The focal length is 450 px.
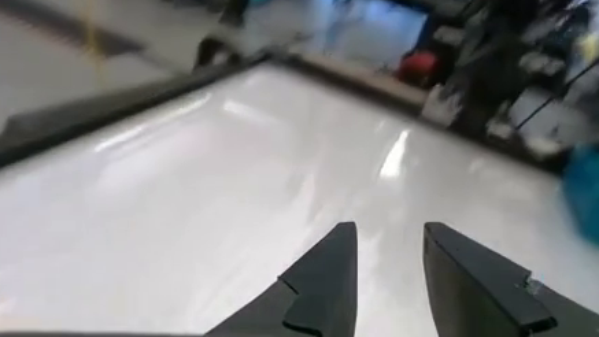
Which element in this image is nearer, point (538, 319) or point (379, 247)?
point (538, 319)

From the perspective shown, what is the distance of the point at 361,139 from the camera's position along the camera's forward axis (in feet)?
1.932

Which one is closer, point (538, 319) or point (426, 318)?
point (538, 319)

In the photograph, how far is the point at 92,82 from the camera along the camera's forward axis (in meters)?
2.450

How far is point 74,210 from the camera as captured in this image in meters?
0.346

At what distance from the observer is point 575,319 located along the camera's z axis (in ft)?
0.186

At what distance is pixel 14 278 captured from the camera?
0.283m

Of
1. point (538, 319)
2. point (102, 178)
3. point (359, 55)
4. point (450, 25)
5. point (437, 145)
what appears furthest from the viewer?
point (359, 55)

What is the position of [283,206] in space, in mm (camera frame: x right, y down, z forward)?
(-14, 35, 413)

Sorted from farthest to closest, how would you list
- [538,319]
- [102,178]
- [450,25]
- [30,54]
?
[30,54] > [450,25] > [102,178] > [538,319]

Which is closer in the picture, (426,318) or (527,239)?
(426,318)

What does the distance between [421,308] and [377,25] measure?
156.06 inches

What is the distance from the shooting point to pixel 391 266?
14.64 inches

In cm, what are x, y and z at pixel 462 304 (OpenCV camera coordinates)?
(3.0, 2.5, 7.8)

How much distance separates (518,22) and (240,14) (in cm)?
407.3

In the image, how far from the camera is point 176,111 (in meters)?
0.524

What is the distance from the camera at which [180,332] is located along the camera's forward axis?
0.898ft

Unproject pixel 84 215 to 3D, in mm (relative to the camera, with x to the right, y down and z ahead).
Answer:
(-156, 35, 344)

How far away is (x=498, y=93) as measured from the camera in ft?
2.168

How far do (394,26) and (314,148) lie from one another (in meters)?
3.795

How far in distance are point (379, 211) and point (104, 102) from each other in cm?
29.8

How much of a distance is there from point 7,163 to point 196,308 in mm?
205
